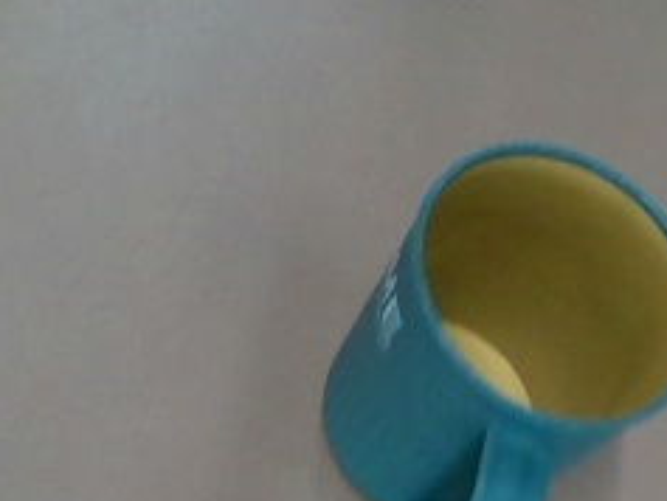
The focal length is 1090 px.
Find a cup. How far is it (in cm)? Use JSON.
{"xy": [530, 325], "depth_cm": 32.8}
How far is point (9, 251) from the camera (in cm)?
32.8
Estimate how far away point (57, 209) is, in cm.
33.9
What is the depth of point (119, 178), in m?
0.350
